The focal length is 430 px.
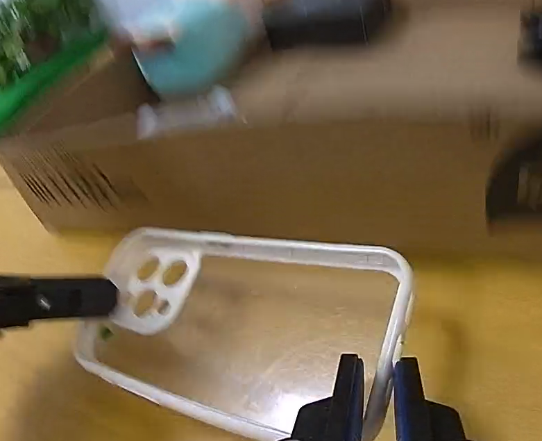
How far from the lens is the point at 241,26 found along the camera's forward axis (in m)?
0.380

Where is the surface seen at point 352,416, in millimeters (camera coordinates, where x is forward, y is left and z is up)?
(85, -16, -43)

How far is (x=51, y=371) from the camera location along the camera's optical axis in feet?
0.719

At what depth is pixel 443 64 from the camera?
0.298 meters

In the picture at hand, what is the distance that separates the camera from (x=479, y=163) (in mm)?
128

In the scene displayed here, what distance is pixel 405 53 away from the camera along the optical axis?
0.330m

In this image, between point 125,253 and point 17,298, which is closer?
point 17,298

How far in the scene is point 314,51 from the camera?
38.4 centimetres

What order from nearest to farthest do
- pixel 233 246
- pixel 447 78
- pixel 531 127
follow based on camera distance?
pixel 531 127, pixel 233 246, pixel 447 78

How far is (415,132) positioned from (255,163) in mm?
66

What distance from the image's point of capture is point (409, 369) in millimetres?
95

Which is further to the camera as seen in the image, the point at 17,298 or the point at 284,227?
the point at 284,227

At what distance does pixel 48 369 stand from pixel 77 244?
0.334 ft

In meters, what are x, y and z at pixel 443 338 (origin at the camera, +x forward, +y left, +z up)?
(0.153, -0.067, -0.047)

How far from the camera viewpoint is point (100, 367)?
0.572 feet

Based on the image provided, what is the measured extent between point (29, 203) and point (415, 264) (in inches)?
11.35

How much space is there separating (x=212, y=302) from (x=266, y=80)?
226 mm

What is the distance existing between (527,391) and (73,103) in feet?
1.258

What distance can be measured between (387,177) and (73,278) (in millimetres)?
138

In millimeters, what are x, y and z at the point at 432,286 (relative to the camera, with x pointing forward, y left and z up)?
(172, -69, -28)

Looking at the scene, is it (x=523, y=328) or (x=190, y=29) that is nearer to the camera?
(x=523, y=328)

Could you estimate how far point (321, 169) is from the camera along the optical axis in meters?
0.159

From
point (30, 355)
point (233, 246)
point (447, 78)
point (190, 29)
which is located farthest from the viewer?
point (190, 29)
